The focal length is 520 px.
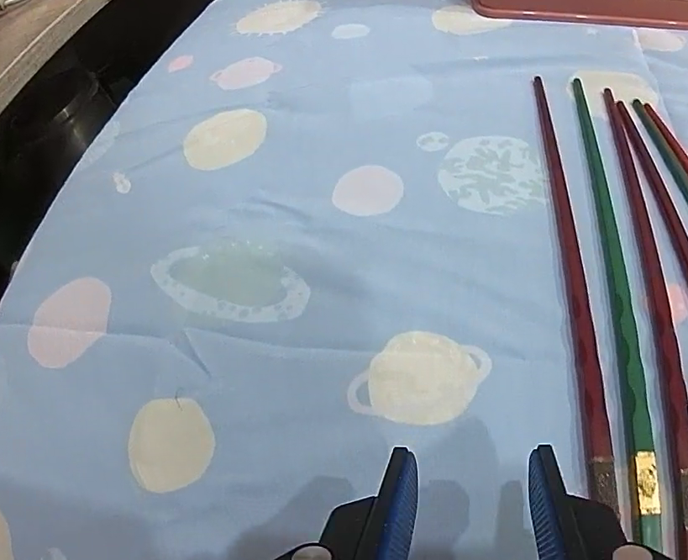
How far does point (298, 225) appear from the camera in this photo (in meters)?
0.210

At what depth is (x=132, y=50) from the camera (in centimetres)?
52.7

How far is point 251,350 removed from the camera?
17.9 cm

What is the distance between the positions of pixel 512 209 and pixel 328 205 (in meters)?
0.075

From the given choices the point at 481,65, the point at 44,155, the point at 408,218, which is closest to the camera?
the point at 408,218

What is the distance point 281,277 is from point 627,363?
0.127 metres

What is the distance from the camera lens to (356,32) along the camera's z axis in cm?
30.4

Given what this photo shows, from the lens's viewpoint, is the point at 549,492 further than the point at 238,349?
No

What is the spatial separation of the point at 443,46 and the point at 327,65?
68mm

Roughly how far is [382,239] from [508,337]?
6.2cm

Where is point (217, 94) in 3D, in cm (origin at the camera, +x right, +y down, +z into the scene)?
(-7.8, -10.7, 28.4)

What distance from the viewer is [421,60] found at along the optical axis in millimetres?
272

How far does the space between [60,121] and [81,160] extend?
0.230 metres

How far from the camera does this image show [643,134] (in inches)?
8.39

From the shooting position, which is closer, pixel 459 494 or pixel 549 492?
pixel 549 492

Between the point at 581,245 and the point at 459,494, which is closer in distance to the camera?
the point at 459,494

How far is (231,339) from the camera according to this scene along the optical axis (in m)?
0.184

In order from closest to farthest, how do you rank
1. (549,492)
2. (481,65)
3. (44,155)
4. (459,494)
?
(549,492) → (459,494) → (481,65) → (44,155)

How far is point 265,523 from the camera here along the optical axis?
0.471 ft

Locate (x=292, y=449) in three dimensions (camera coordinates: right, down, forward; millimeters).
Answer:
(-18, 52, 156)

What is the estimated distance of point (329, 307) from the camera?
18.4 centimetres

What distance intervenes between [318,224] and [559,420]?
0.389 feet

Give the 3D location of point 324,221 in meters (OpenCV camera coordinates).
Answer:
(-0.008, -0.023, 0.209)
